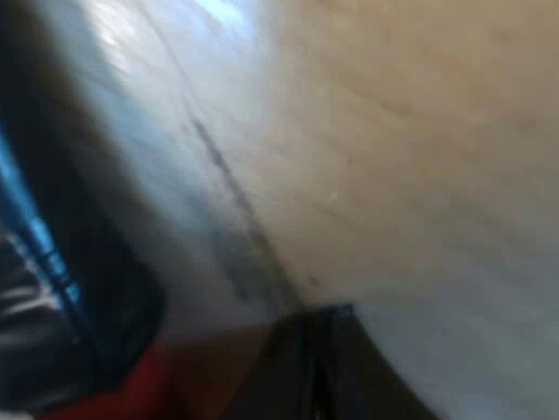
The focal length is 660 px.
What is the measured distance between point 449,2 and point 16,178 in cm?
6.8

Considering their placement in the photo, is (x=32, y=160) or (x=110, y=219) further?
(x=110, y=219)

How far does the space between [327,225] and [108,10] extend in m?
0.050

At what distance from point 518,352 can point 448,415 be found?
1.9 cm

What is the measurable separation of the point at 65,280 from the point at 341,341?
4.0cm

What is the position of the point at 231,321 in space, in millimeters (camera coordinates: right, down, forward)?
(-9, 21, 123)

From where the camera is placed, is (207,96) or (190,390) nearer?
(207,96)

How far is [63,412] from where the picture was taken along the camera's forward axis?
10.3cm

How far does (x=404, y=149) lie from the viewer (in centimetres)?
10.8

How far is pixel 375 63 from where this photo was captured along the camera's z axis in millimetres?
104

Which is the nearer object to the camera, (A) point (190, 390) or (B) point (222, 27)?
(B) point (222, 27)

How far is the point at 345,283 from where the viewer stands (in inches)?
4.66

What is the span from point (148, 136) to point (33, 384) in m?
0.042

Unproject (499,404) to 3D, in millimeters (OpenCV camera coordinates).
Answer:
(42, 37, 125)

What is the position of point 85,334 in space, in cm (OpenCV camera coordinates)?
(-2.8, 1.8, 9.5)

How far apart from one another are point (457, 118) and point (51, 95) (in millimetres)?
66

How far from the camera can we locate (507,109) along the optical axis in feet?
0.344

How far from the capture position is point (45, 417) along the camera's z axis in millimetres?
104

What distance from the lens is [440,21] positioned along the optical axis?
0.101 metres

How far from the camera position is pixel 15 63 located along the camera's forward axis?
100 millimetres

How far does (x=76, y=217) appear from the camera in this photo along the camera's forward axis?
99mm
